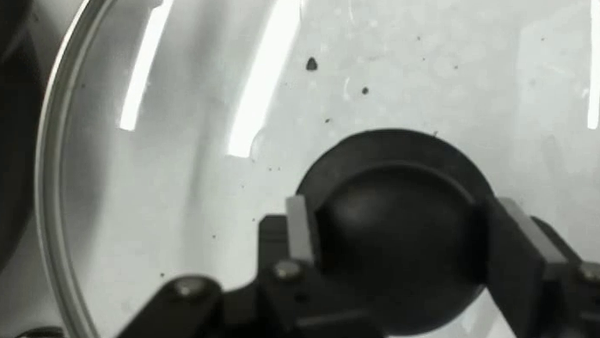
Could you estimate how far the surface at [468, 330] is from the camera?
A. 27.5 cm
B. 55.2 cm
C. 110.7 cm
A.

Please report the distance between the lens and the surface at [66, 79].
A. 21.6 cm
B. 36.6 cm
A.

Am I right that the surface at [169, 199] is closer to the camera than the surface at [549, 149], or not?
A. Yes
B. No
B.

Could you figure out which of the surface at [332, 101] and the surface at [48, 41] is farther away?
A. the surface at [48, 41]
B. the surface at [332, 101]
A.

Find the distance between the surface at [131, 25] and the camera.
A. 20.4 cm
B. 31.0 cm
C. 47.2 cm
B.

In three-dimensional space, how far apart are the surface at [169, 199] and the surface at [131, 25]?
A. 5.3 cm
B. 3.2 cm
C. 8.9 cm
C.

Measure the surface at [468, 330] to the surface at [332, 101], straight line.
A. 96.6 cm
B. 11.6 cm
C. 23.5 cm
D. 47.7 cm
B.

